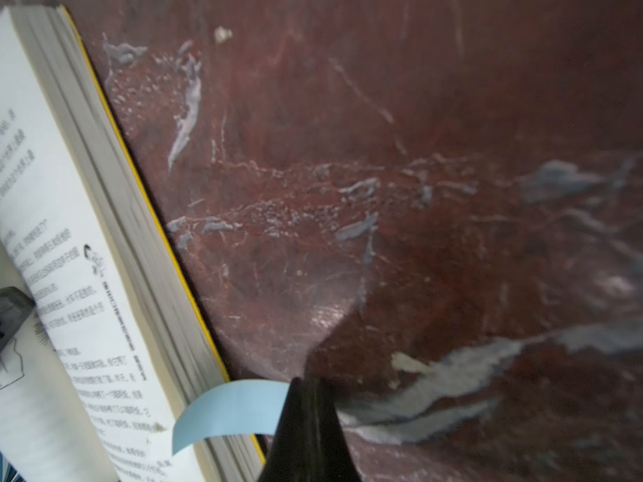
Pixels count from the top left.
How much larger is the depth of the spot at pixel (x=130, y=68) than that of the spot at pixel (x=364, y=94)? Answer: 2.7 centimetres.
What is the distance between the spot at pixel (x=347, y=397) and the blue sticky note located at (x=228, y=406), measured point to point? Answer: 4.9 centimetres.
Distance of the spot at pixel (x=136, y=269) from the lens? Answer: 9.9 centimetres.
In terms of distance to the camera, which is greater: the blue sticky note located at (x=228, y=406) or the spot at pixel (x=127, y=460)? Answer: The spot at pixel (x=127, y=460).
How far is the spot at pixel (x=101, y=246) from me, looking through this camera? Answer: 9.6 centimetres.
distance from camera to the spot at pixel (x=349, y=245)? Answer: 7.7 centimetres.
